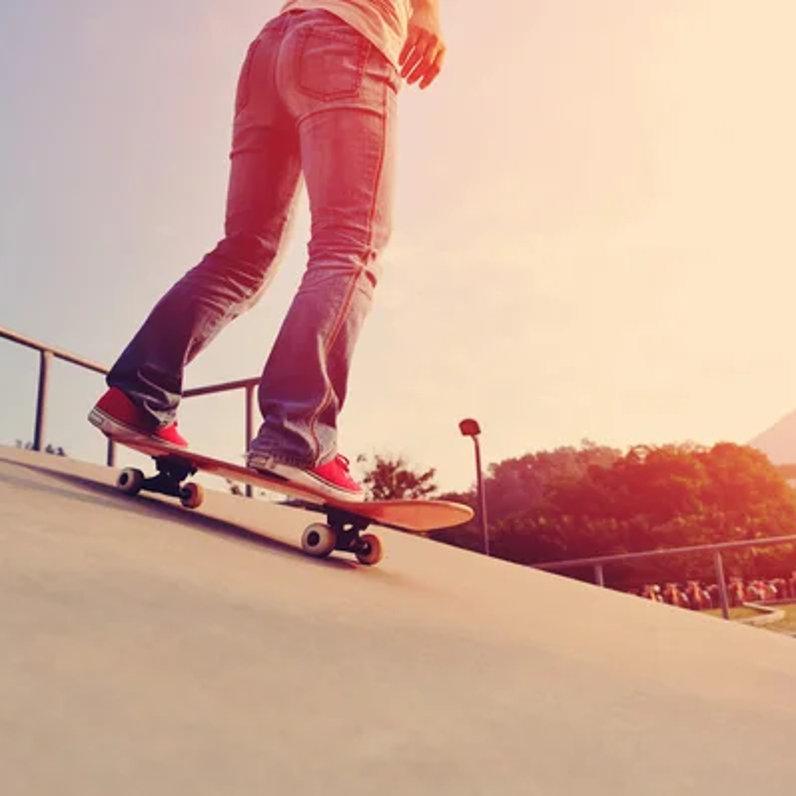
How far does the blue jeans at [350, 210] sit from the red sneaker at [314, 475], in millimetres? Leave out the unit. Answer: 544
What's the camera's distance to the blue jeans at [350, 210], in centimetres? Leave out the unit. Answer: 199.2
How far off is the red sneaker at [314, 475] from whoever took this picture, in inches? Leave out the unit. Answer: 74.9
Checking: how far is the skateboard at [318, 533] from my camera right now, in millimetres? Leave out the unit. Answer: 1960
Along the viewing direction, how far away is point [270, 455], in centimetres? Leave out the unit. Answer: 185.1
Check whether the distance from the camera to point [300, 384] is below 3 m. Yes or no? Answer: Yes
